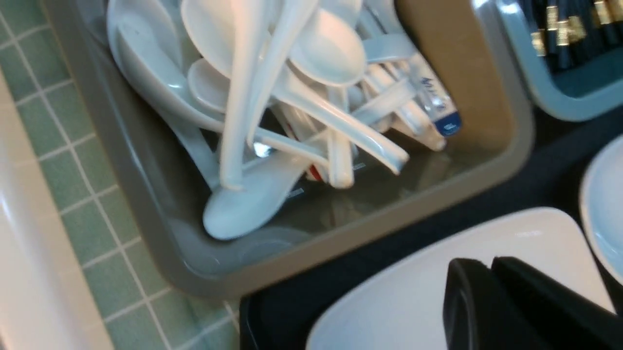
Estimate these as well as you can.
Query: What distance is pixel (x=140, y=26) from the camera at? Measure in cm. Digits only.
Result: 23.6
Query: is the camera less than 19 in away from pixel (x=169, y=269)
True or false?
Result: True
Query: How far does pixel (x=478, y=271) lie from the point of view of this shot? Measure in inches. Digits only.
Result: 4.2
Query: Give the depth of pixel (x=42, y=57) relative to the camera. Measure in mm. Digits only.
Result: 287
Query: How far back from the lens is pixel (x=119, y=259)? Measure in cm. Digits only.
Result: 28.7
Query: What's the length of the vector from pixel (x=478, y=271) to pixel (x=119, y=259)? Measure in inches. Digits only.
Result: 9.7
